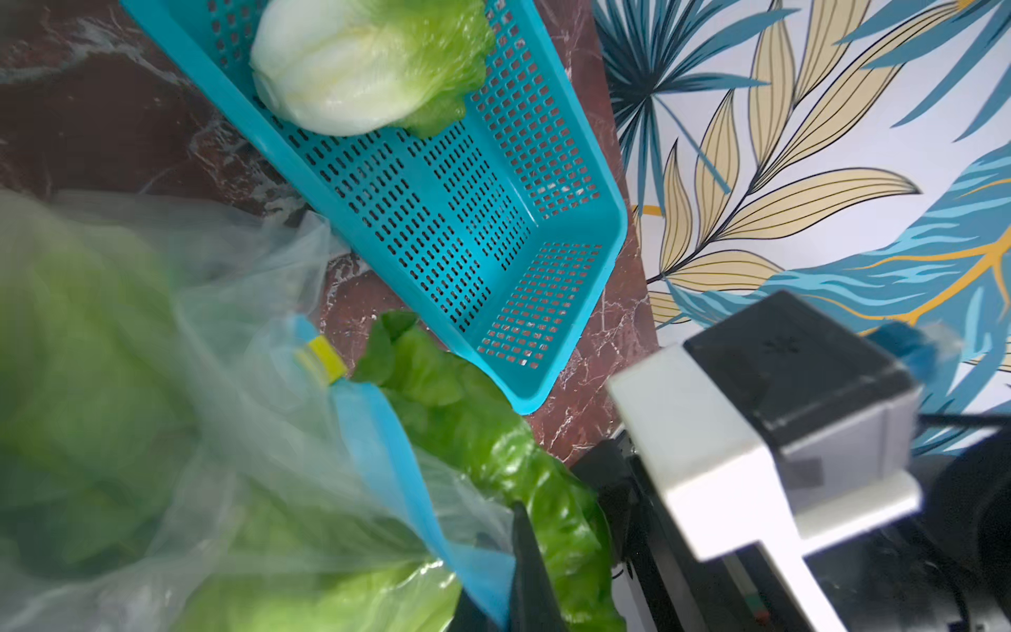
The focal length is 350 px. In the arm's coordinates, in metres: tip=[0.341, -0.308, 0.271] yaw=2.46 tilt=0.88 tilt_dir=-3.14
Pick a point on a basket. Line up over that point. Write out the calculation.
Basket: at (427, 219)
Going straight down, the gripper lands at: (287, 394)
Offset right in the image ≈ 0.118 m
Offset up in the image ≈ 0.151 m
Image right, in the arm's axes = (cos(yaw), sin(yaw)) = (cos(2.46), sin(2.46)) = (-0.777, 0.630)
Image up, in the arm's axes = (-sin(yaw), cos(yaw)) = (-0.630, -0.777)
Move = offset right * image right + offset up * image up = 0.118 * (-0.777, 0.630) + 0.151 * (-0.630, -0.777) = (-0.187, -0.043) m
Goal = tip + move = (0.341, -0.308) + (-0.187, -0.043) = (0.154, -0.351) m
Distance to move = sqrt((-0.187)^2 + (-0.043)^2) = 0.192 m
Lined up before the move (within 0.02 m)? 0.192 >= 0.02, so no
